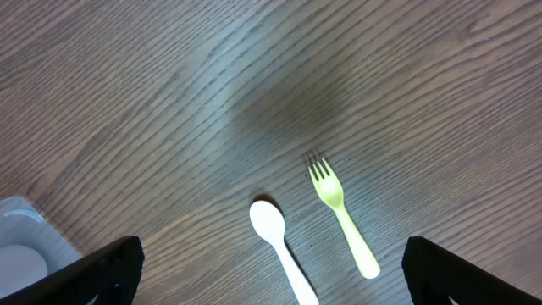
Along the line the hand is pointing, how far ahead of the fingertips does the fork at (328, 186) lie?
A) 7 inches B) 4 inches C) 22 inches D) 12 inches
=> A
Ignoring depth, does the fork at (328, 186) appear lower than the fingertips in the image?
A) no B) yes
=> A
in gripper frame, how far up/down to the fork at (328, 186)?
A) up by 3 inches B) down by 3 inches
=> B
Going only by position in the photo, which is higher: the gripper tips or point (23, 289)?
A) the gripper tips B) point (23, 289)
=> A
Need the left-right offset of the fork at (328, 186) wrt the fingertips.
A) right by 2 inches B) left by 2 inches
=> A
